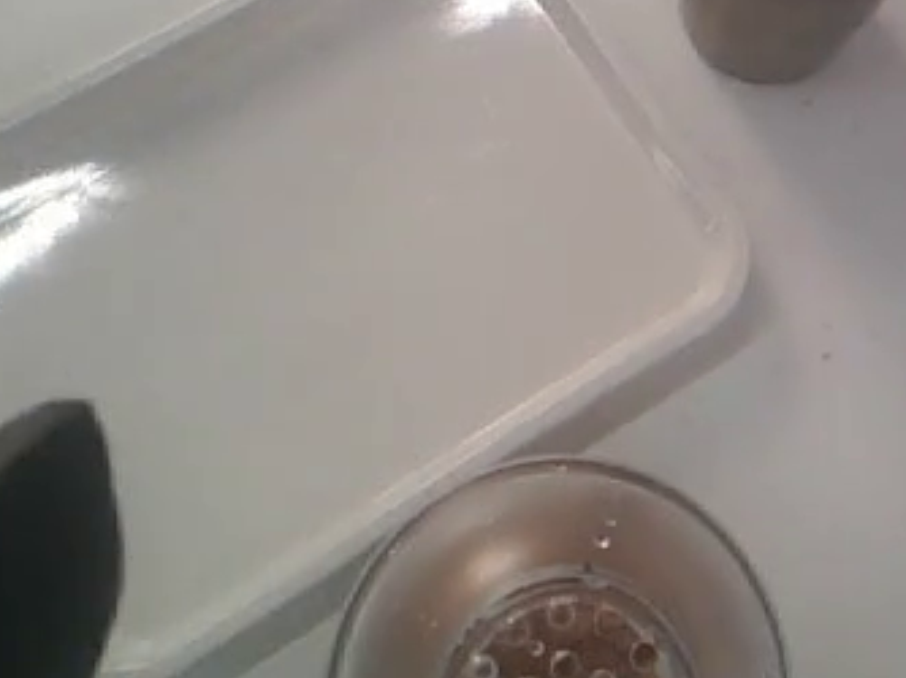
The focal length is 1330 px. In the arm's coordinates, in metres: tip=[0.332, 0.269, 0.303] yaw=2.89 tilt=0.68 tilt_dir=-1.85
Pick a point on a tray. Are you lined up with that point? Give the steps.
Tray: at (367, 223)
Spot straight below the gripper: (578, 609)
Error right in the image ≈ -0.066 m
Error up in the image ≈ 0.121 m
Image right, in the arm's axes = (cos(yaw), sin(yaw)) = (cos(2.89), sin(2.89)) = (-0.969, 0.249)
Image up, in the arm's axes = (-sin(yaw), cos(yaw)) = (-0.249, -0.969)
Move = error right × image right + error up × image up = -0.066 × (-0.969, 0.249) + 0.121 × (-0.249, -0.969) = (0.034, -0.134) m
New position = tip + move = (0.332, 0.269) + (0.034, -0.134) = (0.366, 0.135) m
Length of the move = √(0.034² + (-0.134)²) = 0.138 m
Lined up (within 0.02 m)? 0.138 ≥ 0.02, so no
